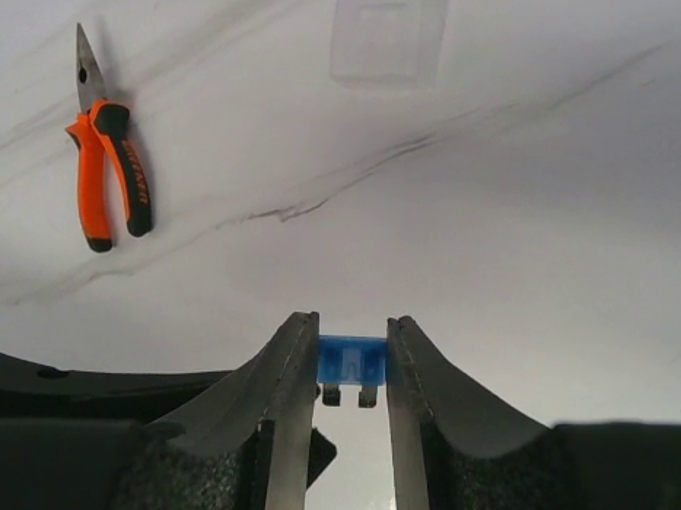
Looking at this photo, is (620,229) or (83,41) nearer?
(620,229)

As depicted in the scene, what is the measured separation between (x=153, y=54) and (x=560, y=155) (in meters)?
0.278

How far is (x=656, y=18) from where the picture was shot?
0.719 ft

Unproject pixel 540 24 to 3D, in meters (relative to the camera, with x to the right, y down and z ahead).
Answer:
(0.087, -0.100, 0.244)

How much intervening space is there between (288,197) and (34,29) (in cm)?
30.7

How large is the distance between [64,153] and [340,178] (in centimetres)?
25.4

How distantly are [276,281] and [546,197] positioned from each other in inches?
5.95

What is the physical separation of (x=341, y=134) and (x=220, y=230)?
98 millimetres

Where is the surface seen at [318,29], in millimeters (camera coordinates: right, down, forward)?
(-12, -122, 311)

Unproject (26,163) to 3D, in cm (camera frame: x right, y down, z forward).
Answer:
(-25.2, -7.3, 46.9)

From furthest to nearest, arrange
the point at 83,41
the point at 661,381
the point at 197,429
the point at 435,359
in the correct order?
the point at 83,41 > the point at 661,381 > the point at 435,359 > the point at 197,429

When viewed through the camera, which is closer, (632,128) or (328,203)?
(632,128)

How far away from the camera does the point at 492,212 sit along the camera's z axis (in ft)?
0.830

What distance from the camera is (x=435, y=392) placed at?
91 mm

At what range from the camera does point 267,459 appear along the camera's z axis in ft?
0.221

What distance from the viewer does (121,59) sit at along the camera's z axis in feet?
1.325

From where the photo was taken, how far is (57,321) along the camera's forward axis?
436 millimetres

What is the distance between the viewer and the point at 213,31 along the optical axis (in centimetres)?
35.5

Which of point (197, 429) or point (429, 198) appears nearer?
point (197, 429)

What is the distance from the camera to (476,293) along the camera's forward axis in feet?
0.838

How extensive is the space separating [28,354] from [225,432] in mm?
452

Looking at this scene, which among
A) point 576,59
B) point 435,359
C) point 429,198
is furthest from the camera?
point 429,198

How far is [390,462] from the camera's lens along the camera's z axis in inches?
10.85
